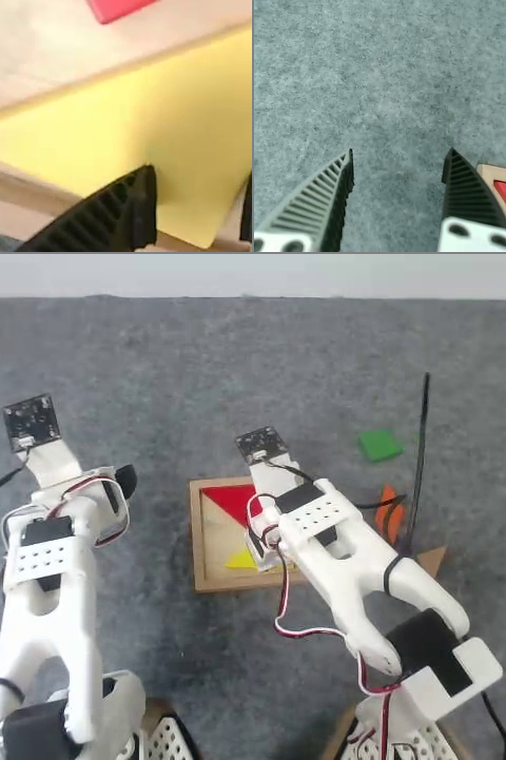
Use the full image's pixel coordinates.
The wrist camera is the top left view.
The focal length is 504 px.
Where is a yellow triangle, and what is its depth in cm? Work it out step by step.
Pixel: (180, 115)
Edges: (144, 59), (209, 247)
Size in pixels = √((209 - 144)² + (247 - 59)²) = 199 px
Physical size ≈ 5.2 cm
Depth = focal length × physical size / size in pixels = 504 × 5.2 / 199 = 13.2 cm
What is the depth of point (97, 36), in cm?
11.9
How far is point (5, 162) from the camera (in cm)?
12.8
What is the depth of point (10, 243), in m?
0.136
